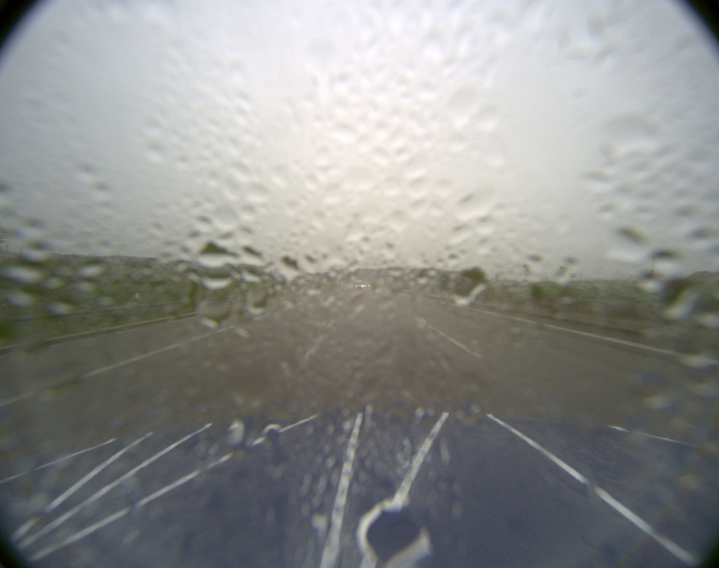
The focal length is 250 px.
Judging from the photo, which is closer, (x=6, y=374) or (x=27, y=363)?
(x=6, y=374)

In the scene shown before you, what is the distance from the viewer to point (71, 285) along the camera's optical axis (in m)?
13.9

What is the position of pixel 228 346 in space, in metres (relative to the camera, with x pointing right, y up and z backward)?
(-3.75, -1.70, -7.17)

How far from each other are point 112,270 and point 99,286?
3.47m

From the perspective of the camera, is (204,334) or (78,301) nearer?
(204,334)

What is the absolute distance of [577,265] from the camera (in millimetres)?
37655

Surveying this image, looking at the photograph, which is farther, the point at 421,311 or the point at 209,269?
the point at 209,269

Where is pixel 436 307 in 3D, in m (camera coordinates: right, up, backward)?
(4.71, -1.31, -15.79)

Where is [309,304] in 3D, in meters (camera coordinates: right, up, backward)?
(-4.44, -1.50, -21.60)

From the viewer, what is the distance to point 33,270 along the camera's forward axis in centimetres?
1281

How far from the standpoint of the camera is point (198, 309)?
17.6 meters

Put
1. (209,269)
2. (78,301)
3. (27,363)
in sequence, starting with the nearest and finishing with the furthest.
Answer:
(27,363)
(78,301)
(209,269)

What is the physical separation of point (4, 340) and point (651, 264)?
4817 cm

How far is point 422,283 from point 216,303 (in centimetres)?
2434

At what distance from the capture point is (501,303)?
13.1 m

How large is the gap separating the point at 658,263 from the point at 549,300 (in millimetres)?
30662

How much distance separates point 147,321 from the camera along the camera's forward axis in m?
12.9

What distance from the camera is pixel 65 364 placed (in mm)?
5961

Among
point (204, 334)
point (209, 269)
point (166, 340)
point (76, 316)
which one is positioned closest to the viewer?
point (166, 340)

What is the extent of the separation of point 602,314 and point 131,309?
63.2 ft

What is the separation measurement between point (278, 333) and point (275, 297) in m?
27.4

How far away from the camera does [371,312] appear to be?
46.0ft

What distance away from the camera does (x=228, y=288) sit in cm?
3101
